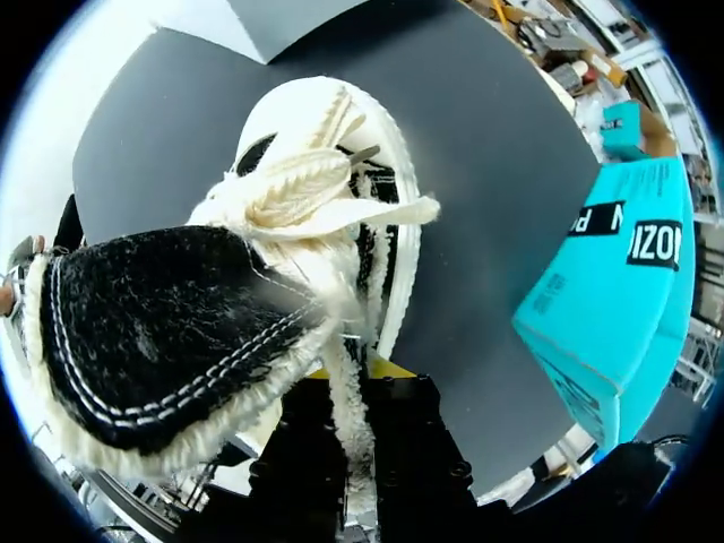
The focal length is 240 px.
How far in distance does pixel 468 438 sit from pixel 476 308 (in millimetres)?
201

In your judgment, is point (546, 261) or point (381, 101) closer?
point (381, 101)

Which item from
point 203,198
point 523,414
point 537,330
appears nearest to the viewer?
point 537,330

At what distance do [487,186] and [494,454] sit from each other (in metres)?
0.400

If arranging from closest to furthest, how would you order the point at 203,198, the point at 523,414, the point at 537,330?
the point at 537,330 < the point at 203,198 < the point at 523,414

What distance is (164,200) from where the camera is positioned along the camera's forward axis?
19.3 cm

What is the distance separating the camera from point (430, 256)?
20.7cm

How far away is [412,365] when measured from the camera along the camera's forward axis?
22.3 centimetres

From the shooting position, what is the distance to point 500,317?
217 mm

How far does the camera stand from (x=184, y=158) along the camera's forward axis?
0.612 feet

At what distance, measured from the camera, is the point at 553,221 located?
0.664ft

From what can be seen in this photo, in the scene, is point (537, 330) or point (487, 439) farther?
point (487, 439)

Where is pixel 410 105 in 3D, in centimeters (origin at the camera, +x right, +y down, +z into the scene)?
(4.4, -15.5, 18.5)

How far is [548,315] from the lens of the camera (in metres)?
0.170

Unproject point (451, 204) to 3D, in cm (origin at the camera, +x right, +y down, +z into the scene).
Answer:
(8.0, -5.9, 20.0)

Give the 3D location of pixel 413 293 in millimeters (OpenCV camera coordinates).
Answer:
(45, 22, 211)

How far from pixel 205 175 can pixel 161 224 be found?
0.271ft

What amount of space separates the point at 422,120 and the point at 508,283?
0.181 metres

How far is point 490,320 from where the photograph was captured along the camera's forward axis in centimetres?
21.8

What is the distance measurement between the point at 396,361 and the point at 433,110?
249 mm

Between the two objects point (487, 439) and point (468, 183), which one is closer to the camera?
point (468, 183)

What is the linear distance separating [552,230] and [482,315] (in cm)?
13.0

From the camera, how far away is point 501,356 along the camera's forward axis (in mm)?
225
